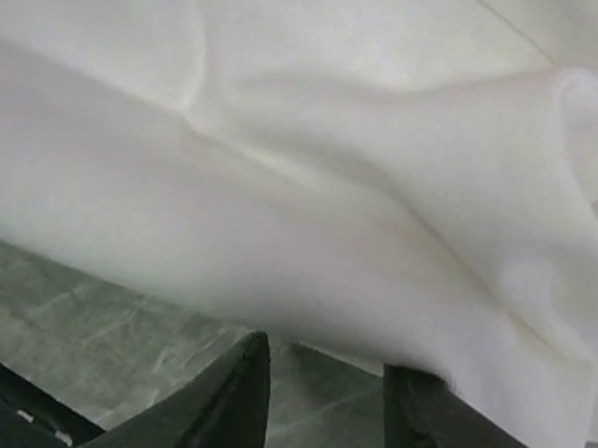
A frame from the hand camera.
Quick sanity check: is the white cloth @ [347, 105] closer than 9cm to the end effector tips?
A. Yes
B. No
A
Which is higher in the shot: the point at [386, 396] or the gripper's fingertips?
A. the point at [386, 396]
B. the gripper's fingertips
B
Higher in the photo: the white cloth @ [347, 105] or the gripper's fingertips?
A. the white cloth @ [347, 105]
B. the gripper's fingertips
A
